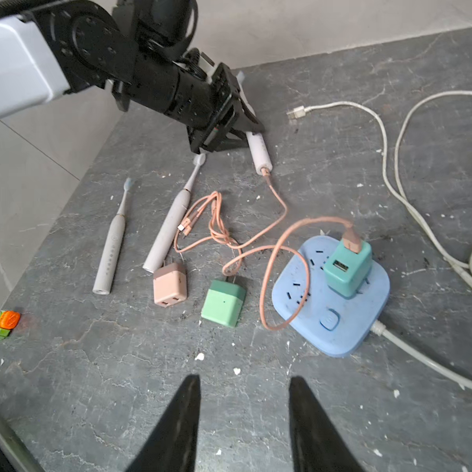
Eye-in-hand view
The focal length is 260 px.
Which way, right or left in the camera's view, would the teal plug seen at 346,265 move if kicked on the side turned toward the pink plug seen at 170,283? Right
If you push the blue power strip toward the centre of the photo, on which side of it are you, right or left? Right
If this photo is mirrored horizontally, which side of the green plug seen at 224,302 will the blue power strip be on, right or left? Left
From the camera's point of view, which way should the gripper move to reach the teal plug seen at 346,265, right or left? Right
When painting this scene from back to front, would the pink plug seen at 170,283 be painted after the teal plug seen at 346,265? No
